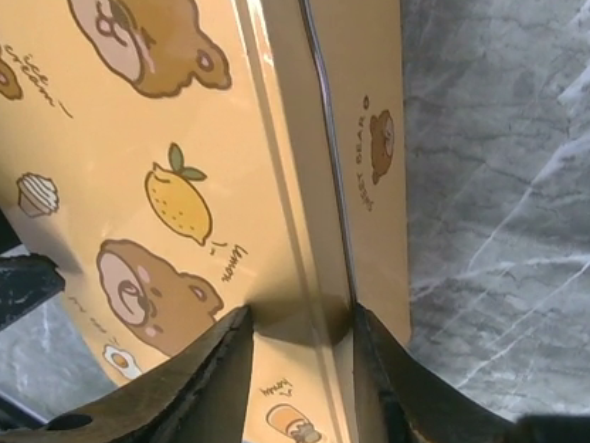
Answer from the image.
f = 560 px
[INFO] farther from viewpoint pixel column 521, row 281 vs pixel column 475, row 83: Pixel column 521, row 281.
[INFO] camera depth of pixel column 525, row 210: 155 mm.
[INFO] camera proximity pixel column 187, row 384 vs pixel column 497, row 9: Pixel column 187, row 384.
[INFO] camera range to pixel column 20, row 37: 127 mm.
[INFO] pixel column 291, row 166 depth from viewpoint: 112 mm.
